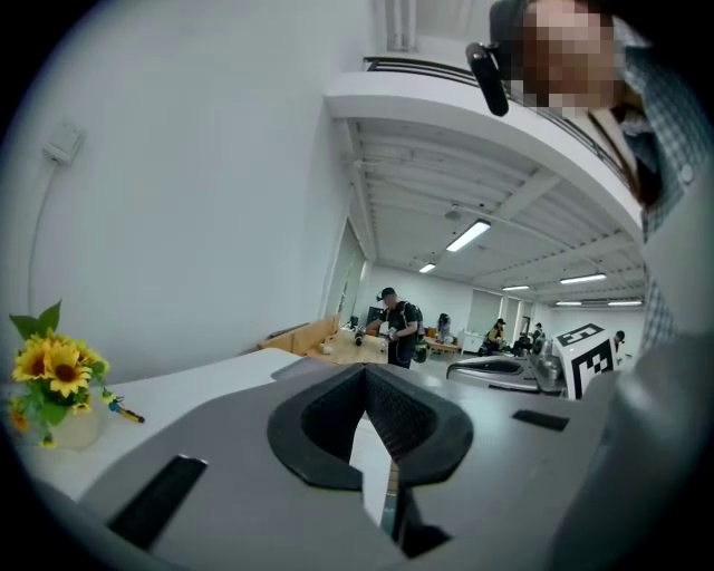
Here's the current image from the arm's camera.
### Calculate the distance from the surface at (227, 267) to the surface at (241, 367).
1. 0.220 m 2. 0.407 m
2

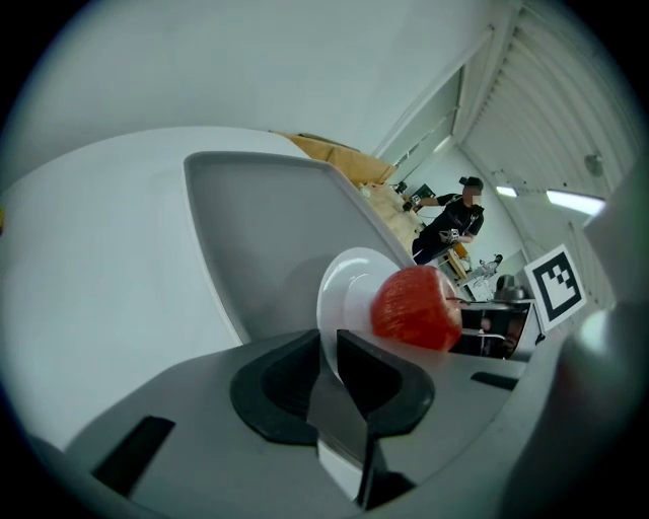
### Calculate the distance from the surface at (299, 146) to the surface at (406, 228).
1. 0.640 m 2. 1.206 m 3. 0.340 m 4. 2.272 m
2

